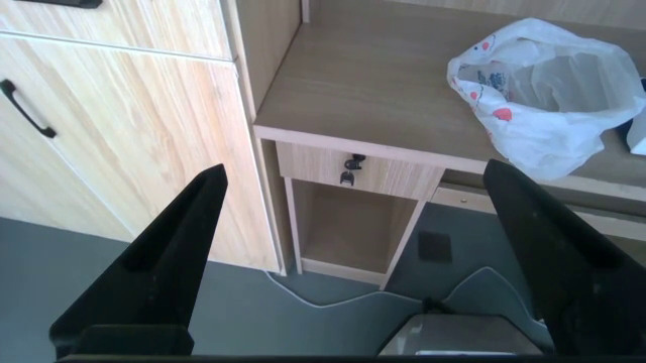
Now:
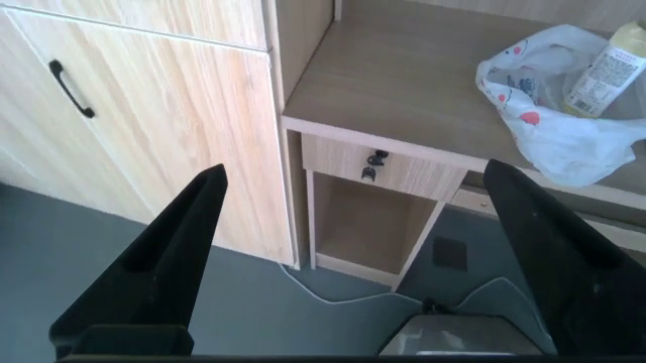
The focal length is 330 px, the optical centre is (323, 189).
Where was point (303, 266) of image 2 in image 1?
[289, 272]
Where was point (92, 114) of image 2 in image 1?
[53, 133]
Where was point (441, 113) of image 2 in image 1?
[415, 113]
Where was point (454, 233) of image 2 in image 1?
[436, 226]
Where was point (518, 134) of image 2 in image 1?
[492, 130]
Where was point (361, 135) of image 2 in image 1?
[337, 140]
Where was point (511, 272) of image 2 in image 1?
[494, 262]
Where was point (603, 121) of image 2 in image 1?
[571, 114]
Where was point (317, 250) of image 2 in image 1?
[302, 255]
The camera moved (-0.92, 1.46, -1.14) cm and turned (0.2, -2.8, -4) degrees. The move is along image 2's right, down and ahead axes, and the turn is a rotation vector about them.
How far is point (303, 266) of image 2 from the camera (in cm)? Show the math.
Same point in image 1: (289, 272)
Lens distortion: small
Corrected for the turn = (289, 272) rotated by (-0.2, 2.8, 4) degrees = (299, 271)
Disparity in y = 271 − 266 = 5 px, too small to triangulate
Depth by eye ≈ 114.8 cm
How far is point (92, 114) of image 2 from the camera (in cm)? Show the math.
Same point in image 1: (53, 133)
Lens distortion: small
Corrected for the turn = (53, 133) rotated by (-0.2, 2.8, 4) degrees = (83, 119)
Disparity in x = 83 − 92 = -9 px, too small to triangulate
Depth by eye ≈ 67.6 cm
